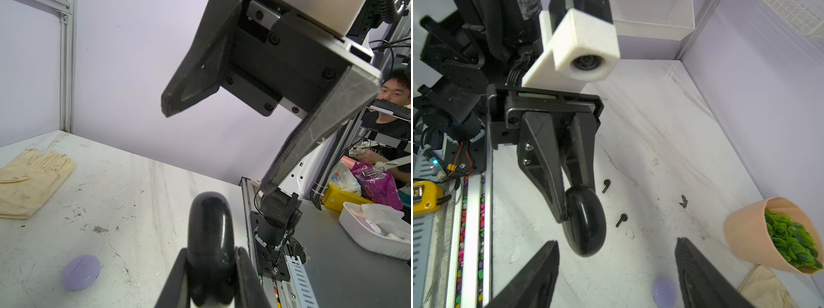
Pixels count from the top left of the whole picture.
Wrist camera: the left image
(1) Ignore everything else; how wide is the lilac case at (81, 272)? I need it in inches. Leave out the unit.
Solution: 1.9
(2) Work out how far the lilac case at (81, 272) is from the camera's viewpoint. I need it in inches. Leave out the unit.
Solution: 11.9
